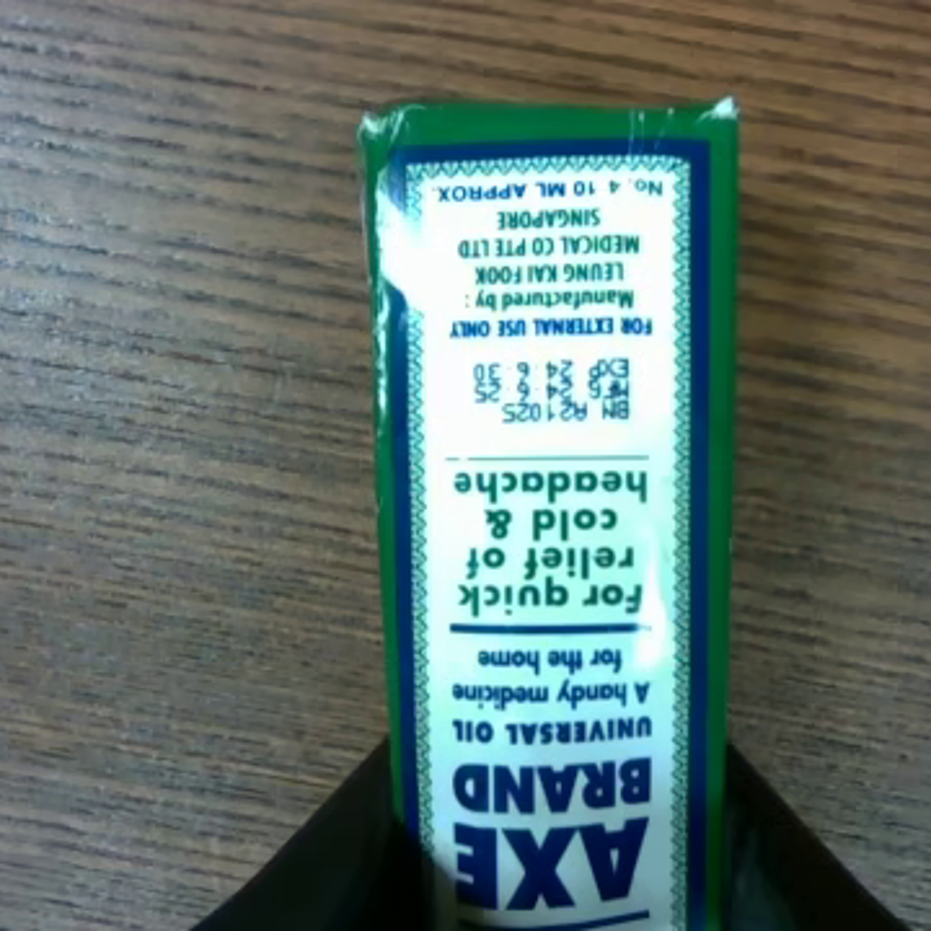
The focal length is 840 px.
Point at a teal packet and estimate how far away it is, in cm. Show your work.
Position in the image: (552, 210)
Endpoints: (381, 515), (730, 515)
Size in the image = 730 − 381 = 349 px
Actual size ≈ 2.9 cm
Distance = focal length × actual size / size in the image = 840 × 2.9 / 349 = 7.0 cm
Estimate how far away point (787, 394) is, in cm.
9.7
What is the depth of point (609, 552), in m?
0.069
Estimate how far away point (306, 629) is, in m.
0.098
